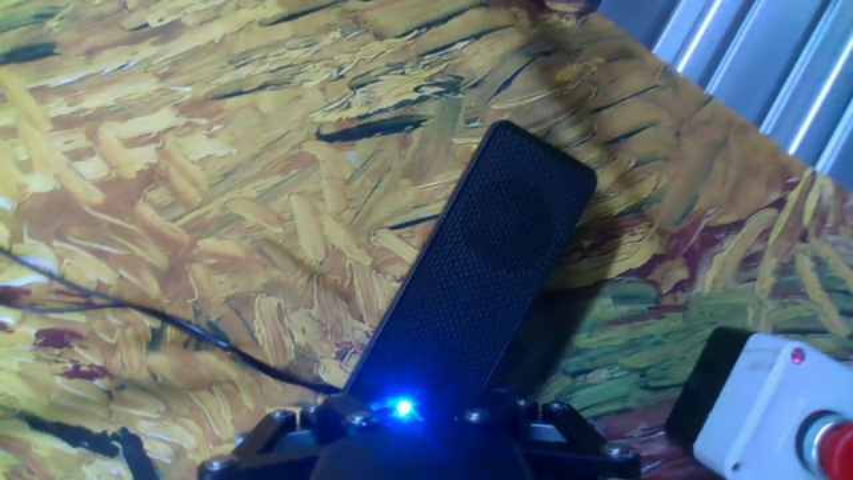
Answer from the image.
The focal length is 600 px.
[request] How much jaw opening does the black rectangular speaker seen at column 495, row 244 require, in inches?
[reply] roughly 2.2 in
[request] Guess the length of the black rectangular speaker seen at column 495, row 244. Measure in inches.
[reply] I'd say 5.2 in.
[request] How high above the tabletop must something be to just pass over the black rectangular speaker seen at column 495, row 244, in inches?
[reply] Its top is 2.2 in up.
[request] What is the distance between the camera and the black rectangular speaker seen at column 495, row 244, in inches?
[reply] The camera is 11.0 in from the black rectangular speaker seen at column 495, row 244.
